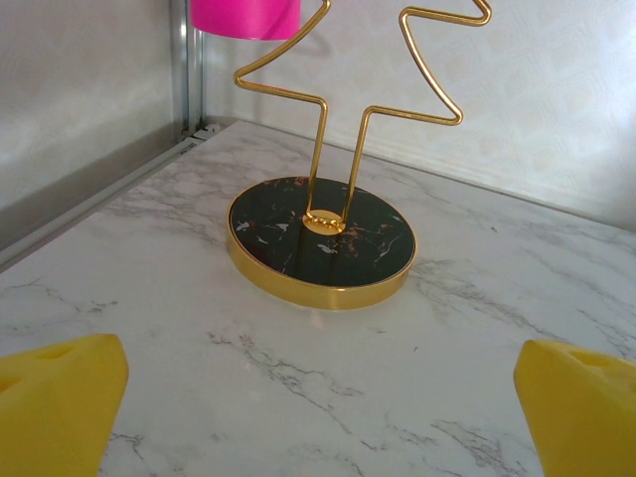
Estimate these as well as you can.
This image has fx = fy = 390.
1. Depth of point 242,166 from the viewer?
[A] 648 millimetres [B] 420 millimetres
[B] 420 millimetres
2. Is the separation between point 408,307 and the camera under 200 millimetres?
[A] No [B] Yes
[A] No
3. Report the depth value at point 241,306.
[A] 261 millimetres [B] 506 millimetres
[A] 261 millimetres
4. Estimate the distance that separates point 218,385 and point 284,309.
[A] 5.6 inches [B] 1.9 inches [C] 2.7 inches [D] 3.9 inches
[C] 2.7 inches
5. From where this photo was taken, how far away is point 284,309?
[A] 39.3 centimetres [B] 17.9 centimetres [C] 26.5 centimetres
[C] 26.5 centimetres
